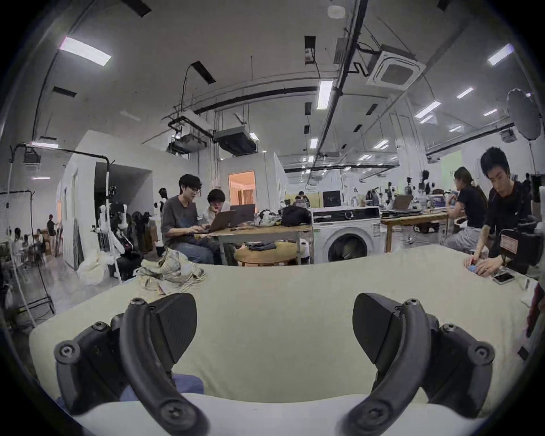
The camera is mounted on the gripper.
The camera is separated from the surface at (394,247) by 8.0 feet.
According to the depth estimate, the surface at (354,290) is 1.7 feet from the camera.
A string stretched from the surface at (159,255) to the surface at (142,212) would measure 6.1 feet.
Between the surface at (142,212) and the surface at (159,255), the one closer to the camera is the surface at (159,255).
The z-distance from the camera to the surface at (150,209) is 12.6 feet.
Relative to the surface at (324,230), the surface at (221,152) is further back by 16.4 feet.
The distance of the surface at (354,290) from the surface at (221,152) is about 22.7 feet.
